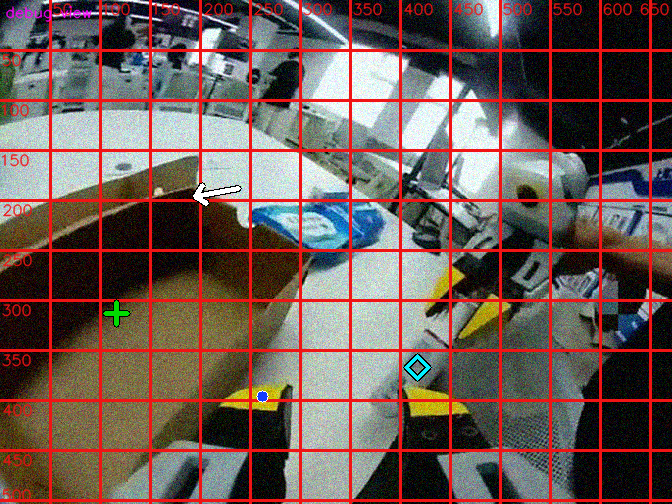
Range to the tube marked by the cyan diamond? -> Approximately 19.4 centimetres.
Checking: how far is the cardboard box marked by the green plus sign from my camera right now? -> Roughly 18.3 centimetres from the viewpoint.
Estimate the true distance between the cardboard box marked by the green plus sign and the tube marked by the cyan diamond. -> Looks like 27.1 centimetres.
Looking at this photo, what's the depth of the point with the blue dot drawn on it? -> Somewhere near 8.7 centimetres.
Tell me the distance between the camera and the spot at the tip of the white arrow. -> Roughly 25.5 centimetres from the viewpoint.
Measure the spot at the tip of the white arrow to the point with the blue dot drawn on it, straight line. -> I get 23.5 centimetres.
